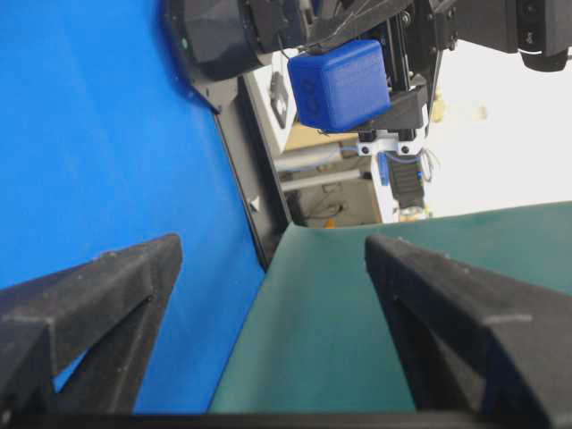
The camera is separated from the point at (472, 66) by 299 cm.
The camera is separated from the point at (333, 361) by 70 cm.
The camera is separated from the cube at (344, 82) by 30 cm.
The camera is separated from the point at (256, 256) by 86 cm.
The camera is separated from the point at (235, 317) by 76 cm.
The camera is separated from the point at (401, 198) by 265 cm.
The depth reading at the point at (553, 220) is 86 cm.
